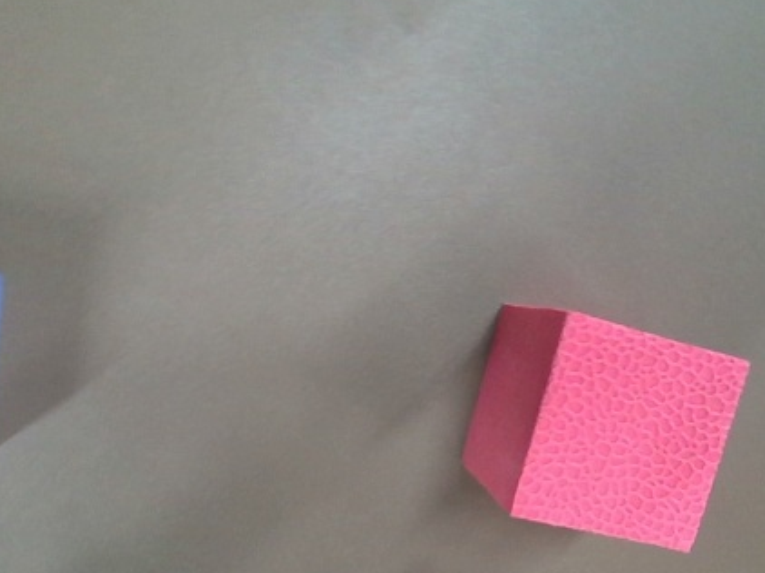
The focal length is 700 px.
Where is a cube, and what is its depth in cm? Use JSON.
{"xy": [599, 427], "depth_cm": 20.1}
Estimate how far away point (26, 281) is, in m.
0.221
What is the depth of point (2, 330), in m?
0.221
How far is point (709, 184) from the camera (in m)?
0.258
